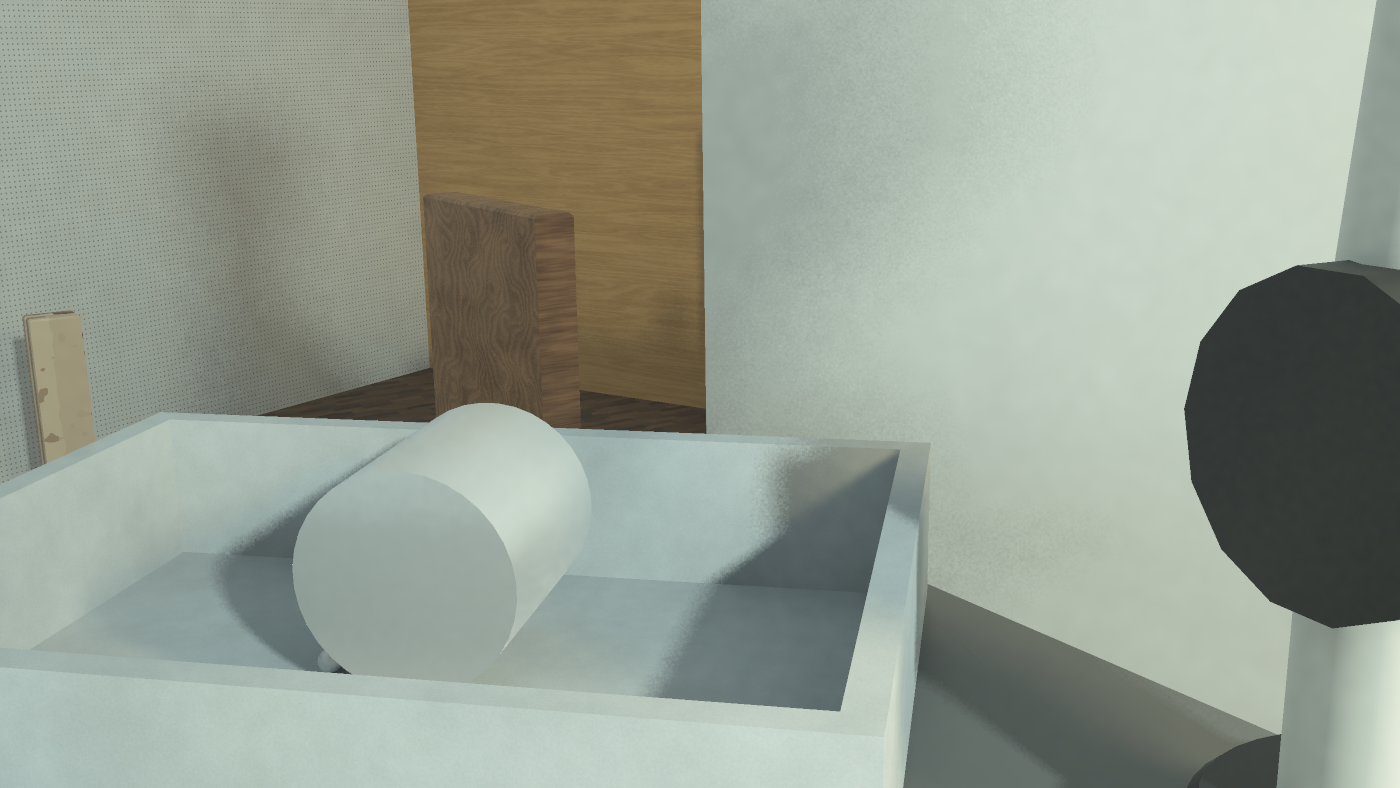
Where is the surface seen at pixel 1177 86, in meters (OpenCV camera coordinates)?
(0.217, -0.140, 0.656)

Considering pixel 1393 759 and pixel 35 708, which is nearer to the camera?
pixel 1393 759

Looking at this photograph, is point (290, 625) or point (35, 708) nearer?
point (35, 708)

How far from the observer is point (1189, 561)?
0.689 m

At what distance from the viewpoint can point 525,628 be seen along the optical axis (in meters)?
0.654

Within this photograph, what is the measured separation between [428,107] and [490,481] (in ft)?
14.725

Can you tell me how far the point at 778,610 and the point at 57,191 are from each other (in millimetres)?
3657

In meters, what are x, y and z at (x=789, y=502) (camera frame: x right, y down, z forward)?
(0.043, 0.052, 0.688)

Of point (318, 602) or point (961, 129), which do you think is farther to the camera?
point (961, 129)

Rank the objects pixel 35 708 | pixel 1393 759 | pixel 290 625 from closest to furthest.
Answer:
pixel 1393 759 → pixel 35 708 → pixel 290 625

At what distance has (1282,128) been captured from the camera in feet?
2.018

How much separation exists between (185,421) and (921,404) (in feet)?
1.318

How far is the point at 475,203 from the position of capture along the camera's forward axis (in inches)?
69.66

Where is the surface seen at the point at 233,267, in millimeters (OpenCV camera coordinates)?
(-1401, -380, 4335)

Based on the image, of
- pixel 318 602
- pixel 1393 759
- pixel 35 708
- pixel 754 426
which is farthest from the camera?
pixel 754 426

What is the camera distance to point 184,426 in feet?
2.434

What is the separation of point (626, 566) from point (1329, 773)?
0.373 metres

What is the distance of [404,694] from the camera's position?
42.5 centimetres

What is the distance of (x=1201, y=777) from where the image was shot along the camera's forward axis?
0.457 metres

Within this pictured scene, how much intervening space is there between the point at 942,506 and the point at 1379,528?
468mm

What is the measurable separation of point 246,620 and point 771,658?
245 mm

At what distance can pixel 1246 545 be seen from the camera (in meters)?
0.405

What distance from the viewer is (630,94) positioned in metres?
4.396
